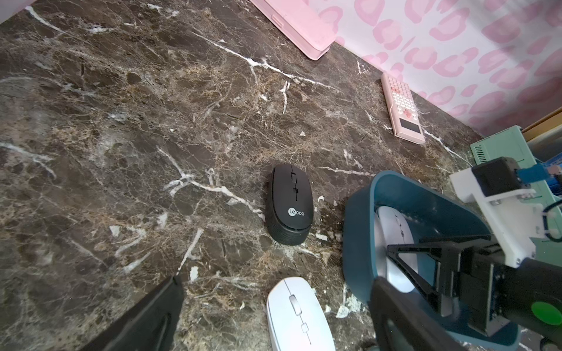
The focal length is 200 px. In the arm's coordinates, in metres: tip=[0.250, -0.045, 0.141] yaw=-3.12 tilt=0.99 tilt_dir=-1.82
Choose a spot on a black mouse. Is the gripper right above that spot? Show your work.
Black mouse: at (289, 205)
Going straight down, the gripper lands at: (227, 283)
Gap right in the picture ≈ 0.059 m
Gap up in the picture ≈ 0.075 m
Picture right, in the arm's axes = (cos(yaw), sin(yaw)) = (cos(-3.12), sin(-3.12)) = (-1.000, -0.022)
Picture up, in the arm's axes = (-sin(yaw), cos(yaw)) = (0.022, -1.000)
Move = gap right × picture right + gap up × picture up = 0.059 × (-1.000, -0.022) + 0.075 × (0.022, -1.000) = (-0.057, -0.076) m
Target = tip + move = (0.250, -0.045) + (-0.057, -0.076) = (0.193, -0.121) m
Distance to move = √((-0.057)² + (-0.076)²) = 0.095 m
Lined up (within 0.02 m)? 0.095 ≥ 0.02, so no
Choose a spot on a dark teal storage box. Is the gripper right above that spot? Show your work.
Dark teal storage box: at (436, 217)
Going straight down, the gripper lands at: (227, 283)
Gap right in the picture ≈ 0.321 m
Gap up in the picture ≈ 0.085 m
Picture right, in the arm's axes = (cos(yaw), sin(yaw)) = (cos(-3.12), sin(-3.12)) = (-1.000, -0.022)
Picture up, in the arm's axes = (-sin(yaw), cos(yaw)) = (0.022, -1.000)
Move = gap right × picture right + gap up × picture up = 0.321 × (-1.000, -0.022) + 0.085 × (0.022, -1.000) = (-0.319, -0.092) m
Target = tip + move = (0.250, -0.045) + (-0.319, -0.092) = (-0.069, -0.137) m
Distance to move = √((-0.319)² + (-0.092)²) = 0.332 m
Lined up (within 0.02 m)? 0.332 ≥ 0.02, so no
